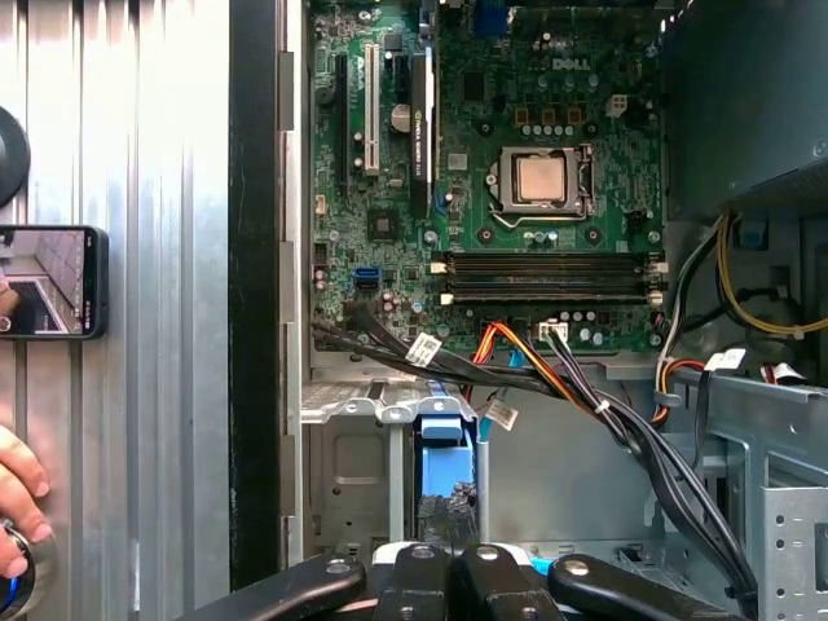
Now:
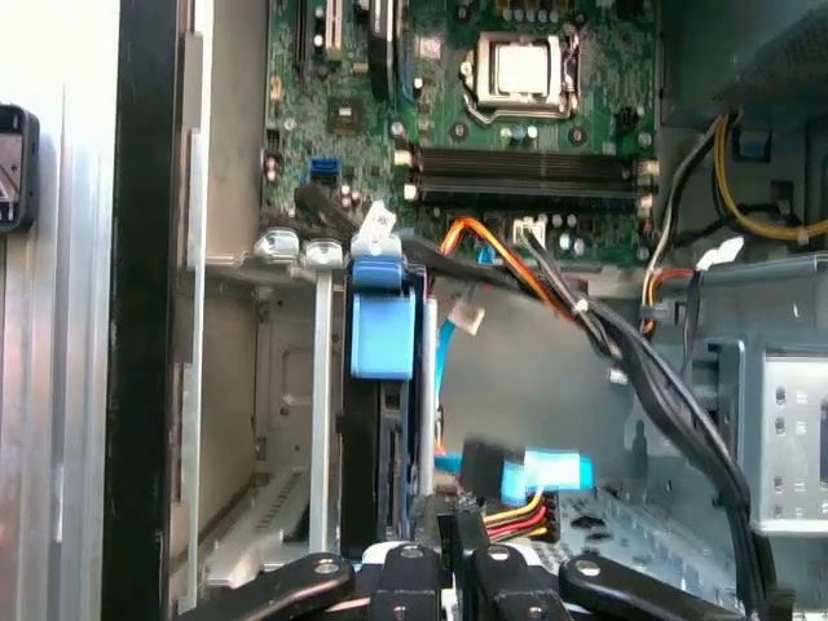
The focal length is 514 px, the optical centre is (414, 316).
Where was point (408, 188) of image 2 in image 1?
[444, 296]
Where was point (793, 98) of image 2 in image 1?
[786, 205]
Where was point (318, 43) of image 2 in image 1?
[358, 163]
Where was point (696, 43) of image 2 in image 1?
[698, 157]
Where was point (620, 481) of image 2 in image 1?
[641, 544]
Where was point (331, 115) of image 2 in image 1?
[371, 226]
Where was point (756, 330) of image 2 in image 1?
[759, 433]
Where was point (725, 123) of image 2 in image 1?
[726, 223]
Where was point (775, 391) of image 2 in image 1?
[775, 515]
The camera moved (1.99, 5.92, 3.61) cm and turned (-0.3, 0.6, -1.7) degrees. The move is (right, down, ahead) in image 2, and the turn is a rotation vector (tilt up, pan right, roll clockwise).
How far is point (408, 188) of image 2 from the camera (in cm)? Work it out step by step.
In image 1: (444, 296)
Lens distortion: small
Corrected for the turn = (444, 296) rotated by (0.3, -0.6, 1.7) degrees = (439, 294)
Shift in y = 294 − 188 = 106 px
Pixels from centre = 294 − 316 = -22 px
Depth = (focal length × move down − pixels from centre × move ahead) / shift = (514 × 5.92 − (-22) × 3.61) / 106 = (3042.88 − (-79.42)) / 106 = 3122.3 / 106 = 29.5 cm
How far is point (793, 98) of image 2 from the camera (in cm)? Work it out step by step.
In image 1: (786, 205)
Lens distortion: small
Corrected for the turn = (786, 205) rotated by (0.3, -0.6, 1.7) degrees = (781, 214)
Shift in y = 214 − 98 = 116 px
Pixels from centre = 214 − 316 = -102 px
Depth = (focal length × move down − pixels from centre × move ahead) / shift = (514 × 5.92 − (-102) × 3.61) / 116 = (3042.88 − (-368.22)) / 116 = 3411.1 / 116 = 29.4 cm
